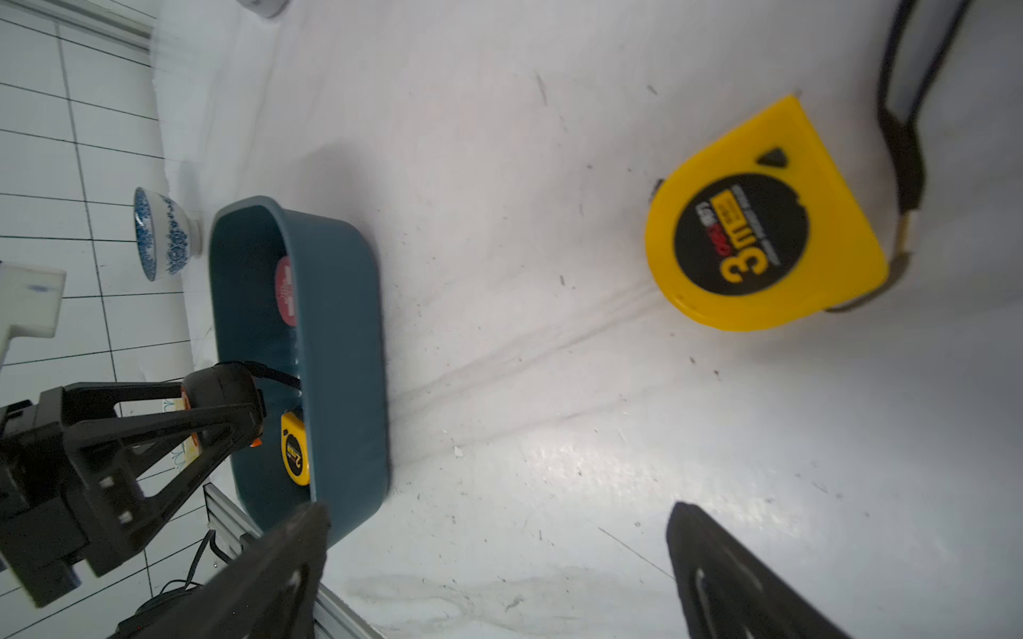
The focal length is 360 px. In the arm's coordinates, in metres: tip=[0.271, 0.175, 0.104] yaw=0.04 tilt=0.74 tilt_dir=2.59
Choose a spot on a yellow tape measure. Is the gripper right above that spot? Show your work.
Yellow tape measure: at (764, 220)
Where the gripper would land: (616, 423)
Gap right in the picture ≈ 0.052 m
Gap up in the picture ≈ 0.078 m
Picture right, in the arm's axes = (cos(yaw), sin(yaw)) = (cos(0.04), sin(0.04)) = (0.999, 0.040)
Picture up, in the arm's axes = (-sin(yaw), cos(yaw)) = (-0.040, 0.999)
Move = gap right × picture right + gap up × picture up = 0.052 × (0.999, 0.040) + 0.078 × (-0.040, 0.999) = (0.049, 0.080) m
Target = tip + move = (0.271, 0.175) + (0.049, 0.080) = (0.320, 0.255) m
Length of the move = √(0.049² + 0.080²) = 0.094 m
Lined up (within 0.02 m)? 0.094 ≥ 0.02, so no
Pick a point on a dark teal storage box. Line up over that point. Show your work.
Dark teal storage box: at (342, 343)
Where the gripper would land: (616, 423)
Gap right in the picture ≈ -0.172 m
Gap up in the picture ≈ 0.024 m
Picture right, in the arm's axes = (cos(yaw), sin(yaw)) = (cos(0.04), sin(0.04)) = (0.999, 0.040)
Picture up, in the arm's axes = (-sin(yaw), cos(yaw)) = (-0.040, 0.999)
Move = gap right × picture right + gap up × picture up = -0.172 × (0.999, 0.040) + 0.024 × (-0.040, 0.999) = (-0.173, 0.017) m
Target = tip + move = (0.271, 0.175) + (-0.173, 0.017) = (0.098, 0.192) m
Length of the move = √((-0.173)² + 0.017²) = 0.174 m
Lined up to begin with (within 0.02 m)? 0.174 ≥ 0.02, so no
